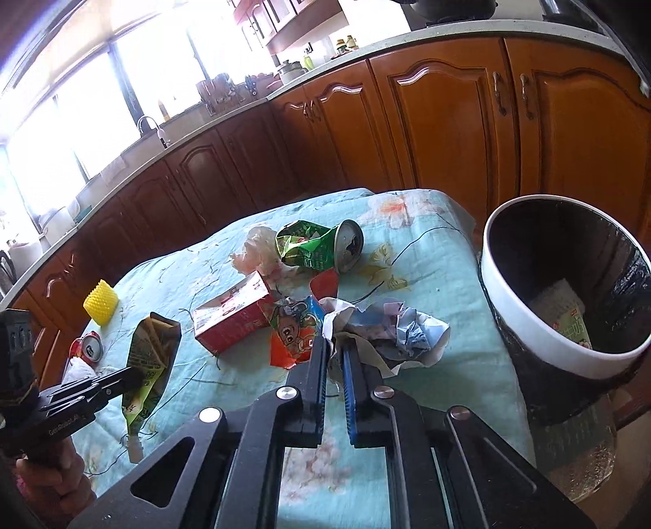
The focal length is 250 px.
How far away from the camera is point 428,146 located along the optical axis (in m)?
0.661

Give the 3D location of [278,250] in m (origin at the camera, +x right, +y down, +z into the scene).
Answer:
(-0.052, -0.029, 0.250)

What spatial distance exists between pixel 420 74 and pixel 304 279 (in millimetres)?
671

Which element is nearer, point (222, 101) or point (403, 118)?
point (403, 118)

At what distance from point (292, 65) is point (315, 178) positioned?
0.861 m

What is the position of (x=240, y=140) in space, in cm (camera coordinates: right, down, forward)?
(-53.8, -83.0, 127.0)

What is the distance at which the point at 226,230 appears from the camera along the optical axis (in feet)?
1.540

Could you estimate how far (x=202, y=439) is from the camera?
5.0 centimetres

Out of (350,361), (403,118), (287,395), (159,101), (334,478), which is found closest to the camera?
(287,395)

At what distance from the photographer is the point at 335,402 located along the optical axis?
0.491 feet

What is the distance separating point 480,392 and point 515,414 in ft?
0.093

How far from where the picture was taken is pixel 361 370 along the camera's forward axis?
8.4 centimetres

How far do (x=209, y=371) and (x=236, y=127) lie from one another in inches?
58.39

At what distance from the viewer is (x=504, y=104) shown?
1.197 ft

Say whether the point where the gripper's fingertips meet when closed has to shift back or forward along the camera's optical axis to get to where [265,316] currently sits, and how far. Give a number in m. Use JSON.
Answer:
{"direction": "forward", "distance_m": 0.095}

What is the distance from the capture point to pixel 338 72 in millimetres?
699

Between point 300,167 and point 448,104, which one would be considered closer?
point 448,104

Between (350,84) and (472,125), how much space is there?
1.594 feet

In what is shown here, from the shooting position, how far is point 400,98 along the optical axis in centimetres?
60.3

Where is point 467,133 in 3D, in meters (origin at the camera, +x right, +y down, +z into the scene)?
(0.370, -0.392, 0.515)

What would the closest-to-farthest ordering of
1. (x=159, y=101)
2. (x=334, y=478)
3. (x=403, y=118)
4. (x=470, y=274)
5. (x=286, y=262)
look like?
(x=334, y=478), (x=470, y=274), (x=286, y=262), (x=403, y=118), (x=159, y=101)

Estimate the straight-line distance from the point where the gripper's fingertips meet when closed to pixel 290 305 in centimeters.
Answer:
5.5

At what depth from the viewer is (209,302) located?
0.788ft

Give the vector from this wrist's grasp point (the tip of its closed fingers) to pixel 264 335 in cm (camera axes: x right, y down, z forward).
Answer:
(-6.2, 1.6, 9.5)

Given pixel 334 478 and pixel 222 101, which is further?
pixel 222 101

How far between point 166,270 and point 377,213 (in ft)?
1.474

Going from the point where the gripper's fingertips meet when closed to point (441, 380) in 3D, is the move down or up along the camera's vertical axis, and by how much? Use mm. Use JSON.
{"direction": "down", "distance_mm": 26}
